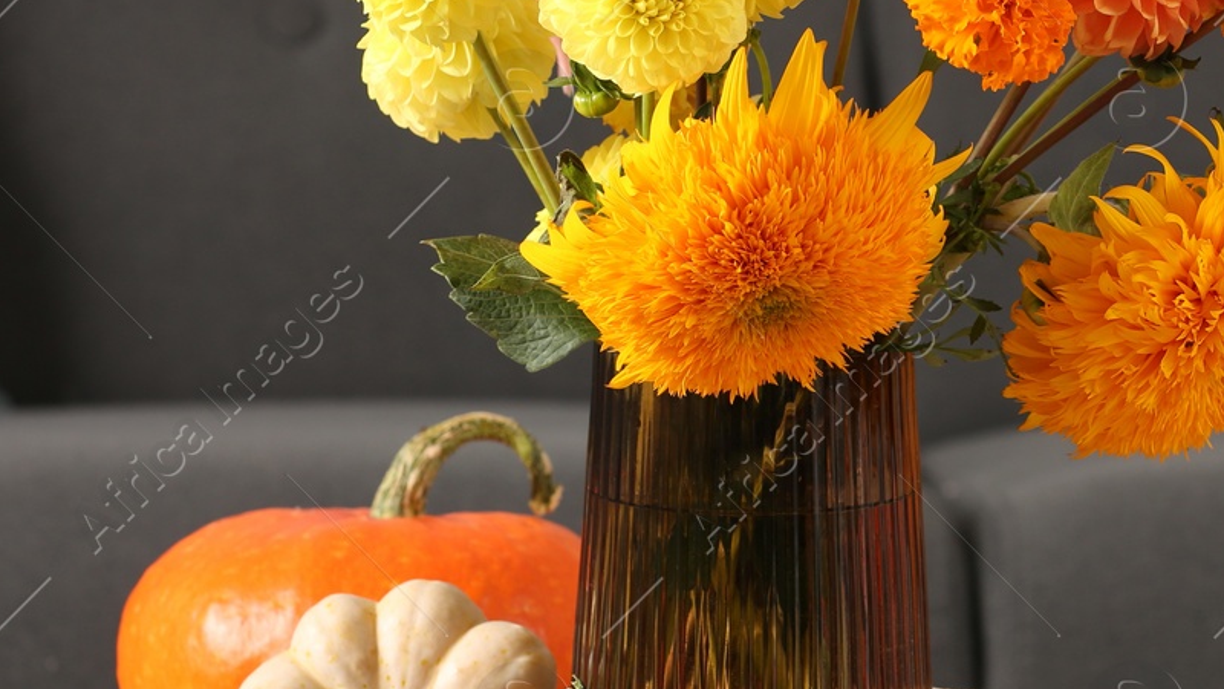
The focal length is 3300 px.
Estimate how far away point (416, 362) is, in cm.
207.6
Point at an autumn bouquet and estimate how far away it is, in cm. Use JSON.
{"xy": [852, 186], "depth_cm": 99.1}
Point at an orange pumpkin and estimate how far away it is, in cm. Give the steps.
Location: (322, 561)
Edge pixels: (115, 679), (556, 492)
Apparent size = √((556 - 115)² + (679 - 492)²) = 479 px
Real size ≈ 18.9 cm
Distance = focal length · real size / apparent size = 3300 · 18.9 / 479 = 130.2 cm
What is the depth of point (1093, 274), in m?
1.068
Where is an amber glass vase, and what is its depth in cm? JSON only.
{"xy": [762, 619], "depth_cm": 107.4}
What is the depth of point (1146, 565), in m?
1.684
